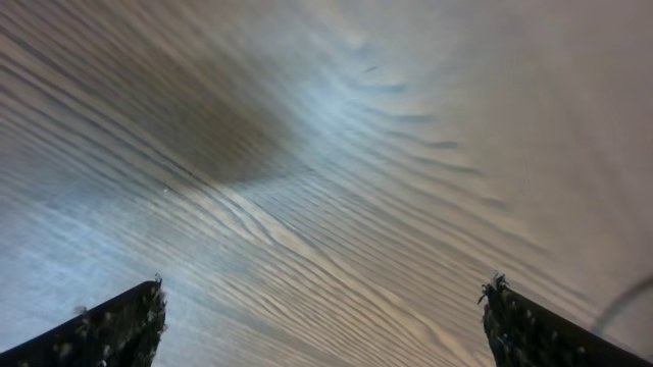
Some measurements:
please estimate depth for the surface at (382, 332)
I'd say 28.5 centimetres.

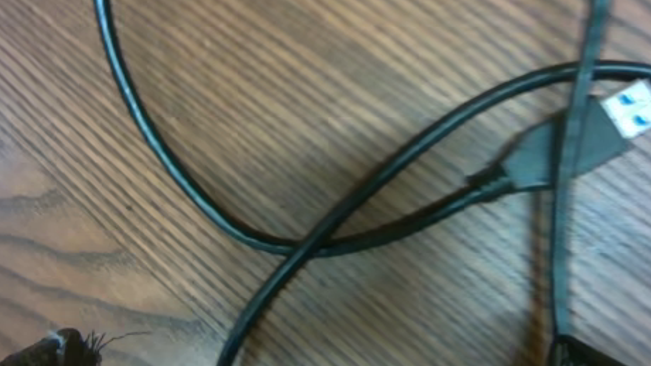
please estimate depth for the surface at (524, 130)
I'd say 12.2 centimetres.

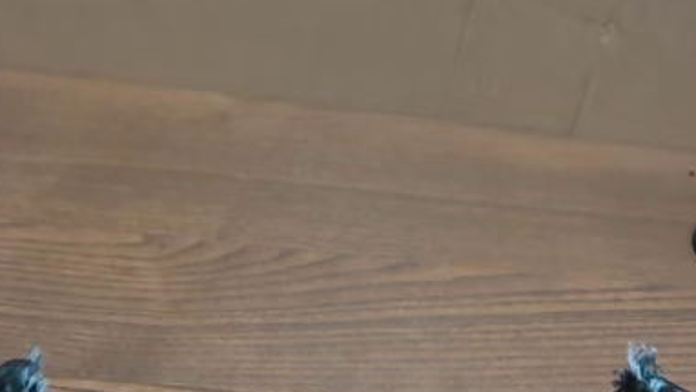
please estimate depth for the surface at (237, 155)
I'd say 50.3 centimetres.

